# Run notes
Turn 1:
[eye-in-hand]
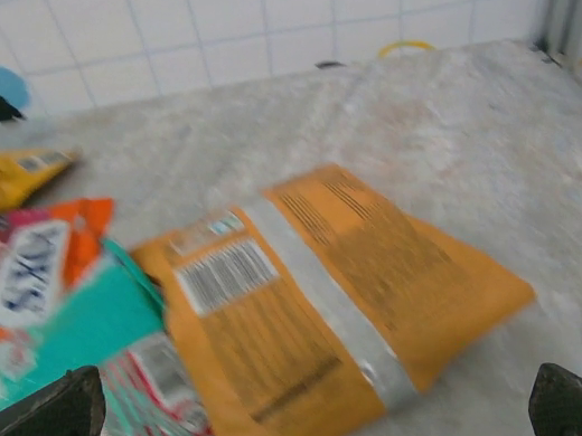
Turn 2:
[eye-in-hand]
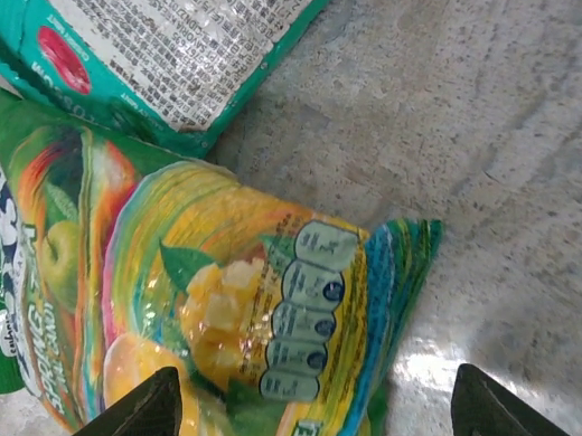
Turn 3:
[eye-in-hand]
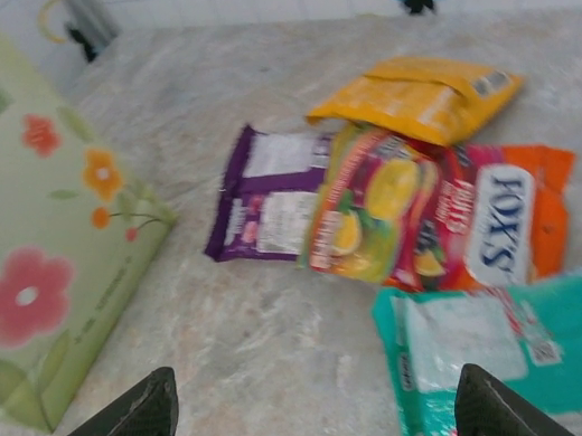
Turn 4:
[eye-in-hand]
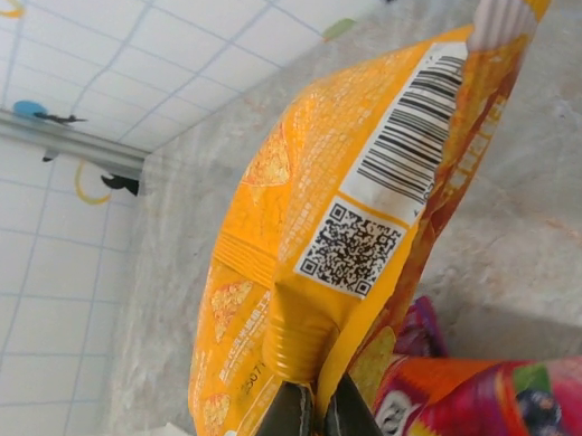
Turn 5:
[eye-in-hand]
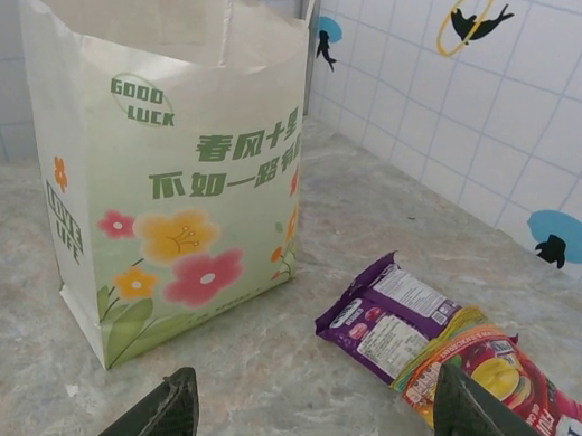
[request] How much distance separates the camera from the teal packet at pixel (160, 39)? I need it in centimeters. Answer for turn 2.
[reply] around 9.8 cm
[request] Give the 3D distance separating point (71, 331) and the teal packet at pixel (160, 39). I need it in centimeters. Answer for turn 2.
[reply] around 7.6 cm
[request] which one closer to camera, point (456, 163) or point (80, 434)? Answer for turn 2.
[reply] point (80, 434)
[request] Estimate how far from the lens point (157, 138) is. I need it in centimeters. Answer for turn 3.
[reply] around 52.6 cm
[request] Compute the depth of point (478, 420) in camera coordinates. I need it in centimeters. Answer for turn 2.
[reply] around 7.8 cm
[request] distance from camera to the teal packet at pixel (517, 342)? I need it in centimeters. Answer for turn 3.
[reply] around 21.8 cm
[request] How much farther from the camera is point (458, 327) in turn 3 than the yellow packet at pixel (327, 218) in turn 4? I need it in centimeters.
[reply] 16.2 cm
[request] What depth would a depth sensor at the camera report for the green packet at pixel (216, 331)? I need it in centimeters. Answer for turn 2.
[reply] around 8.6 cm
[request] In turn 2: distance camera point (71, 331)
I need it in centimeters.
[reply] around 11.3 cm
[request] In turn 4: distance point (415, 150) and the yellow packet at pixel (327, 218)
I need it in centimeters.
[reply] around 1.9 cm
